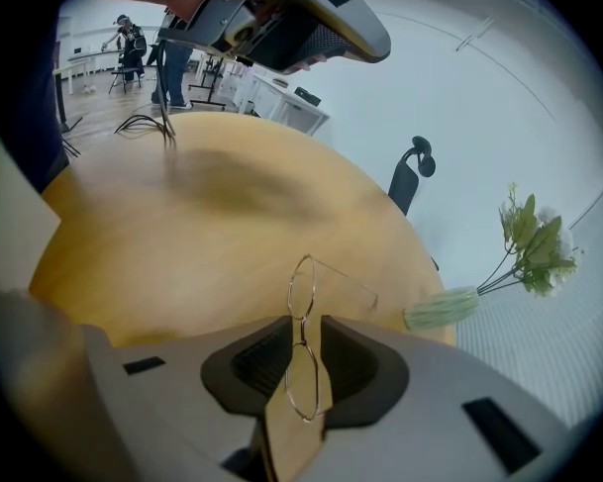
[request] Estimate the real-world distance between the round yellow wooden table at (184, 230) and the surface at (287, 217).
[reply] About 12.4 centimetres.
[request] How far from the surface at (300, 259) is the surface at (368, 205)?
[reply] About 31.5 centimetres.
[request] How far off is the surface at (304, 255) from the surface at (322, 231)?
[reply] About 6.1 centimetres.
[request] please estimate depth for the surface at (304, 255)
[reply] About 18.2 centimetres.
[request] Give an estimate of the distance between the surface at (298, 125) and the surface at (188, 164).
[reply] About 191.3 centimetres.
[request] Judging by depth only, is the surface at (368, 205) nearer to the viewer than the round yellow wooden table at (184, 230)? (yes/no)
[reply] No.
